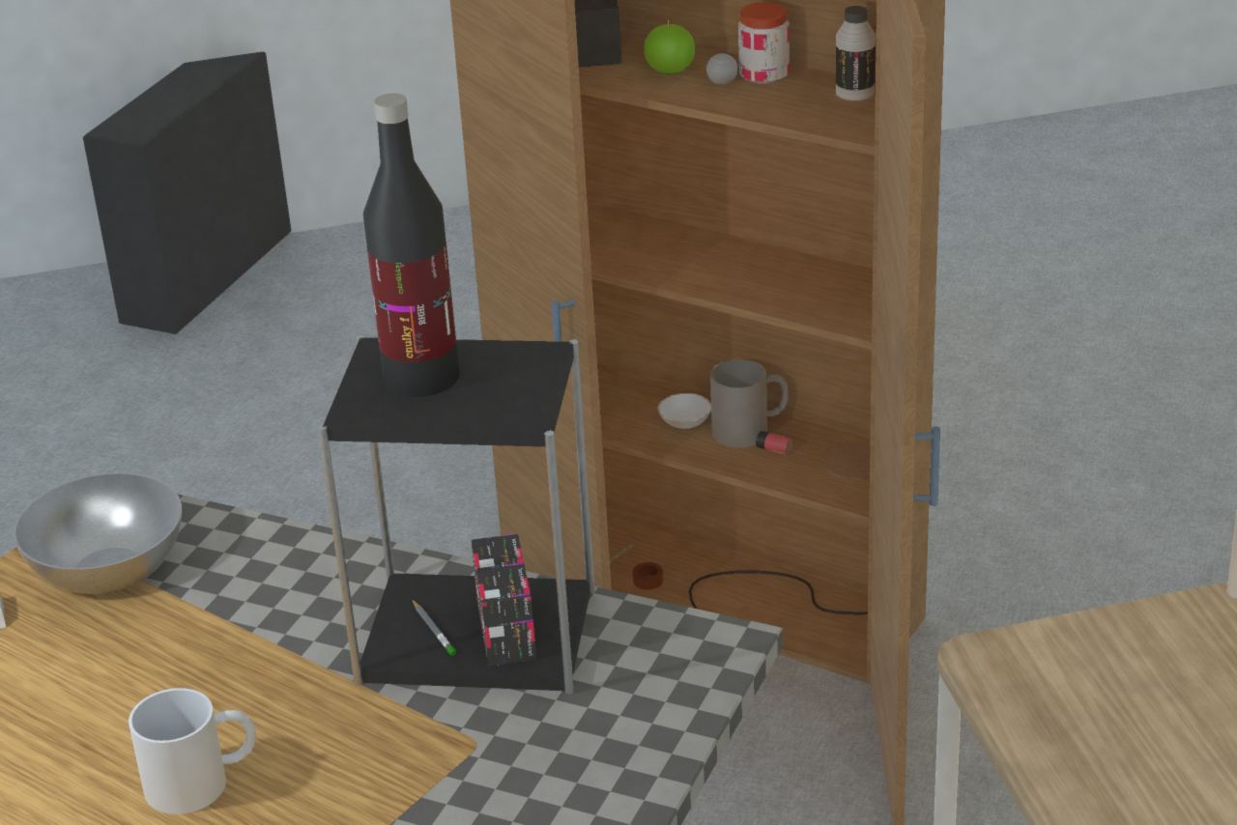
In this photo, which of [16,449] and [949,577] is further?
[16,449]

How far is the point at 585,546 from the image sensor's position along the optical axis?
2411mm

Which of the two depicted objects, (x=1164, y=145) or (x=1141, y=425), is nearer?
(x=1141, y=425)

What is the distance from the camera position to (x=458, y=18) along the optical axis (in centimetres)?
314.2

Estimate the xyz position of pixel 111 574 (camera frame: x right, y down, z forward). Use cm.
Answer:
(-54.8, 17.5, 242.3)

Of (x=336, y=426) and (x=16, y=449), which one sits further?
(x=16, y=449)

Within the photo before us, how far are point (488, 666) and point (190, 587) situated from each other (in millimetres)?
386

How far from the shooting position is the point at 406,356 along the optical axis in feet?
7.147

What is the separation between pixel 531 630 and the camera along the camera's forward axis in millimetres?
2306

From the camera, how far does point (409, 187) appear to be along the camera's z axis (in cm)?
209.8

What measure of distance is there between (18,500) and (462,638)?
1795 millimetres

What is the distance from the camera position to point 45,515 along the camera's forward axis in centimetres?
253.8

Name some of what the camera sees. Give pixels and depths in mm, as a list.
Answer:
- bowl (100, 531): 2565 mm
- pencil (435, 629): 2369 mm

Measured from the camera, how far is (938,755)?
9.233 feet

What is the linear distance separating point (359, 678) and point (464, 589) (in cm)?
17.1

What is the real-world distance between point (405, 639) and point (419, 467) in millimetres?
1596

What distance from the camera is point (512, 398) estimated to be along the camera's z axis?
7.191 feet

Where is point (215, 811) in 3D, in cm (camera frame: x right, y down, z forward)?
(-39.2, 38.9, 218.1)
